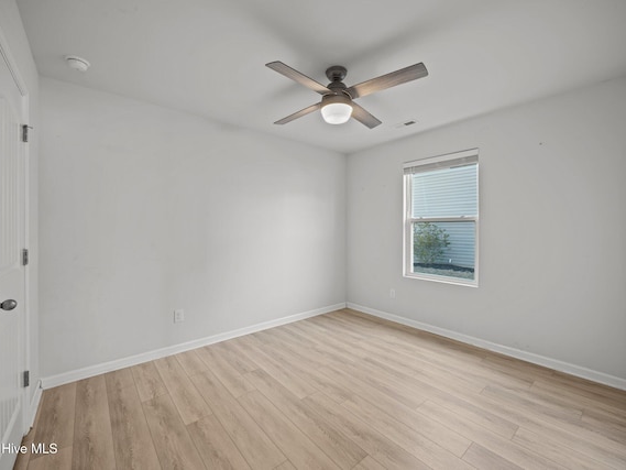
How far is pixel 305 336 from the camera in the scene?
3.48 metres

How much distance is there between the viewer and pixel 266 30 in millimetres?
1820

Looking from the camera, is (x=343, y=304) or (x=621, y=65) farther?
(x=343, y=304)

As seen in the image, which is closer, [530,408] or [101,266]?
[530,408]

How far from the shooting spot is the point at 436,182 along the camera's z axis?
3.65 m

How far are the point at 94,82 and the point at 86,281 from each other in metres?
1.71

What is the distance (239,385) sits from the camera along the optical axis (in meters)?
2.38

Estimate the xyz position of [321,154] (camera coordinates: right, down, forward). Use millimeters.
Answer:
(133, -1243, 4405)

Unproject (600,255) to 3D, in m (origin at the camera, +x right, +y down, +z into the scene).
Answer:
(2.47, 0.18, 2.48)

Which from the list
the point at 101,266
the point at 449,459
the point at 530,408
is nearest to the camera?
the point at 449,459

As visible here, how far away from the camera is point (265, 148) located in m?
3.72

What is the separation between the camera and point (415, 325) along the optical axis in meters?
3.78

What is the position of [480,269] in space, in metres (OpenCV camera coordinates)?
(1.86, 0.38, 3.20)

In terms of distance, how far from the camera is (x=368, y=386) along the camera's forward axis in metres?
2.38

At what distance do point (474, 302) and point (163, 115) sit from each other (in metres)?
3.91

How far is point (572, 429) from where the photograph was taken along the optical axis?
1900 mm

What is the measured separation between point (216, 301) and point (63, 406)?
1493 mm

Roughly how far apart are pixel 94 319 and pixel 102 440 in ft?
3.73

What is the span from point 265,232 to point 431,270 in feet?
7.31

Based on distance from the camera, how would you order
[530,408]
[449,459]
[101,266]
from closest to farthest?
[449,459]
[530,408]
[101,266]

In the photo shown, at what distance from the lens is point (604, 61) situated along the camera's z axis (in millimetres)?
2148

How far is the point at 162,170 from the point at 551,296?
3996 mm

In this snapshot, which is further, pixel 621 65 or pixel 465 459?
pixel 621 65
